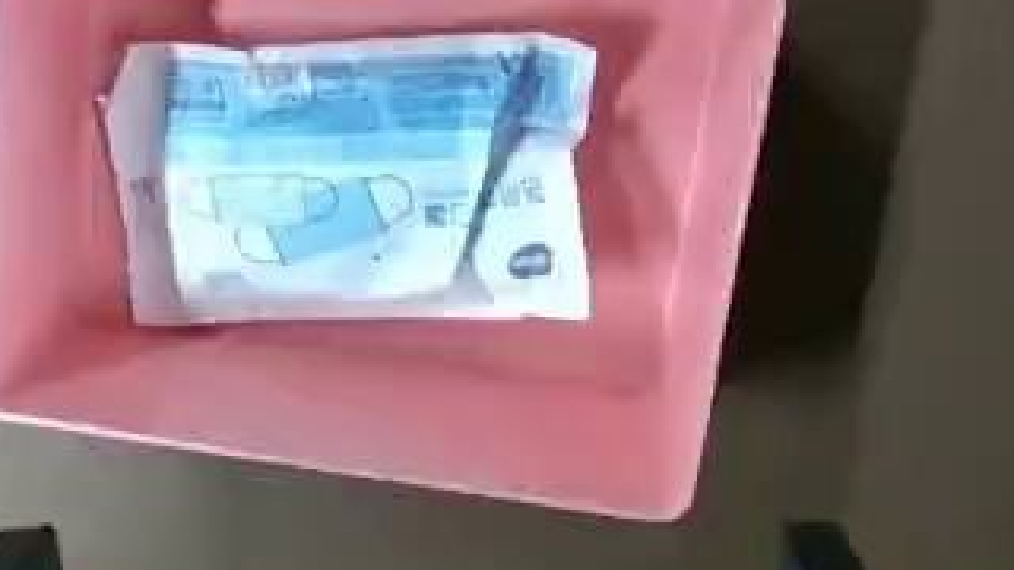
> How long is the wrapped new mask at its longest point (m)?
0.223
> To pick up the wrapped new mask, how wide is it across (m)?
0.138
> How far does the pink box lie from the point of view of this shot (m)?
0.555
> What is the distance between the camera and the wrapped new mask (m)?
0.584
